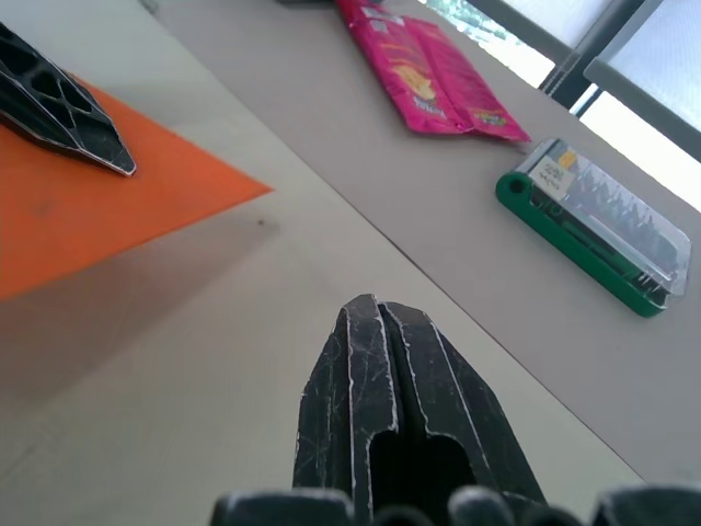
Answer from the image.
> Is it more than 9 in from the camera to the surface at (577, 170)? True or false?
true
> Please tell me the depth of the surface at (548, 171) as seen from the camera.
Estimated at 37.9 cm.
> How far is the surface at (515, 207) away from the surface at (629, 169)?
I'd say 27.5 cm.
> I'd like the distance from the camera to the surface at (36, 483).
13.5 cm from the camera.
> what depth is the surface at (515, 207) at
Depth: 36.5 cm.
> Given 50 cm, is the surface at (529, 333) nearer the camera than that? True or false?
true
